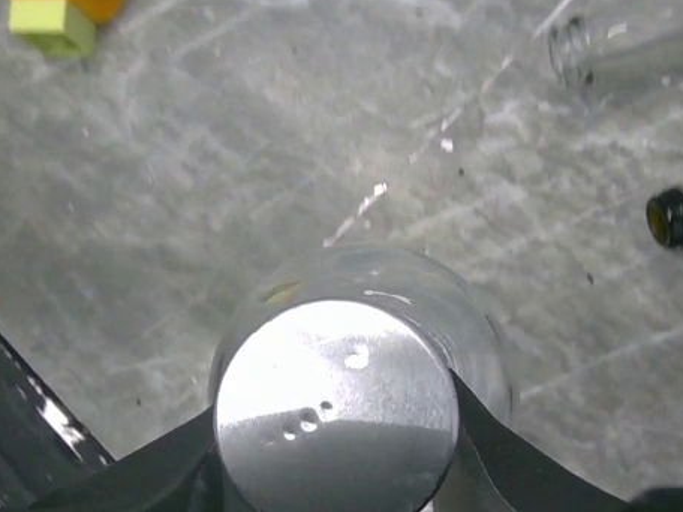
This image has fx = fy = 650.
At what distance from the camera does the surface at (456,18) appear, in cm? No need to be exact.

Approx. 37 cm

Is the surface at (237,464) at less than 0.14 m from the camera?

Yes

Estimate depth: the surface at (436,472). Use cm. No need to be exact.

Approx. 8 cm

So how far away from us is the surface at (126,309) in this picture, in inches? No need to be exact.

Approx. 15 in

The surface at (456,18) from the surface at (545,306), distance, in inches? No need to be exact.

Approx. 7 in

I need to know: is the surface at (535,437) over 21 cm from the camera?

Yes

